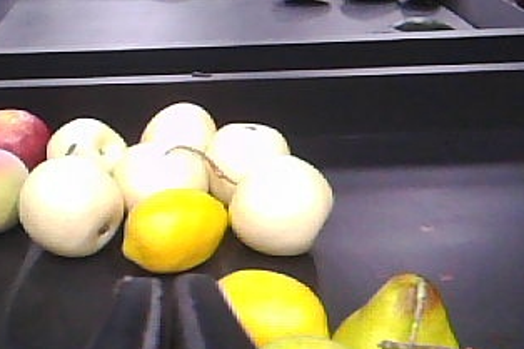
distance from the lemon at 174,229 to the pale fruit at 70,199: 3 in.
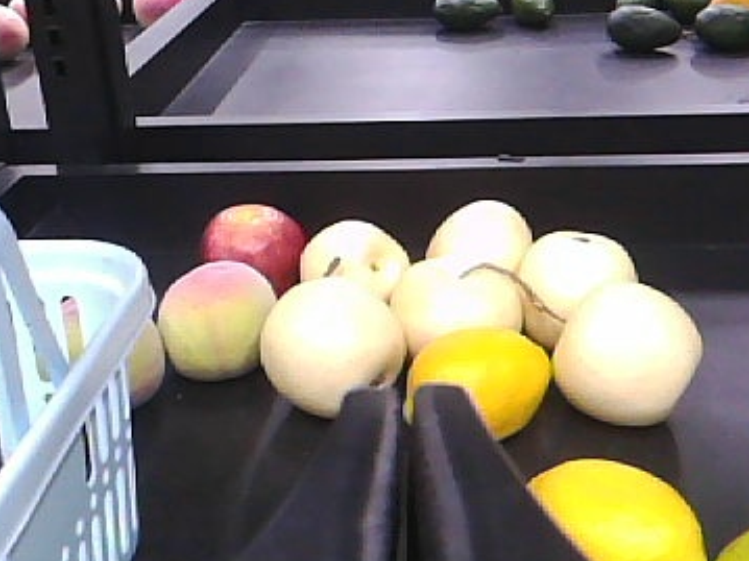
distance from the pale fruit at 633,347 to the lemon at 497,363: 3 in.
